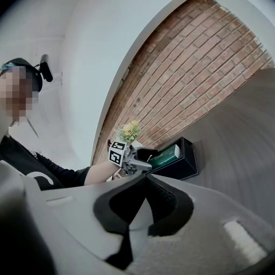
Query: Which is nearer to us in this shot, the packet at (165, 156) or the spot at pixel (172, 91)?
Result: Closer: the packet at (165, 156)
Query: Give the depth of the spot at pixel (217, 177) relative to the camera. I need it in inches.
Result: 5.2 inches from the camera.
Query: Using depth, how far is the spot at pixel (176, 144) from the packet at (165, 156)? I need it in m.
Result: My estimate is 0.071 meters.
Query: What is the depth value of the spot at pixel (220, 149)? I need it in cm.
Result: Maybe 17.6 centimeters.
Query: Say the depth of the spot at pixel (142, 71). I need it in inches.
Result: 20.2 inches, roughly.
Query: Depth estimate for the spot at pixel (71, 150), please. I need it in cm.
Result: About 324.5 centimeters from the camera.
